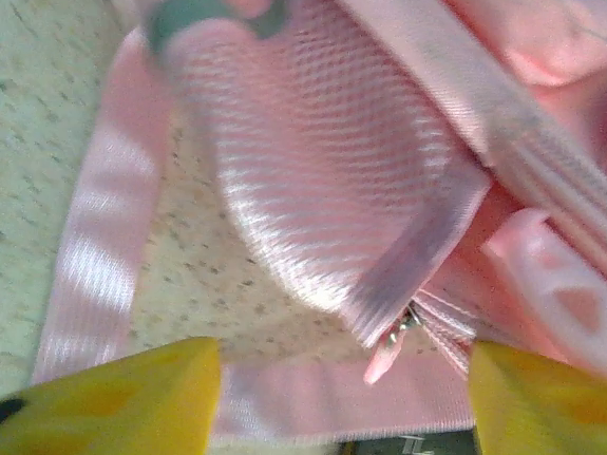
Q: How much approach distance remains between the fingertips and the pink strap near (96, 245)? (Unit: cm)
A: ~5.4 centimeters
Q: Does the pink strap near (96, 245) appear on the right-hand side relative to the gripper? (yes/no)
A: no
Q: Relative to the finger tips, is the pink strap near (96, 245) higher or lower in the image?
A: higher
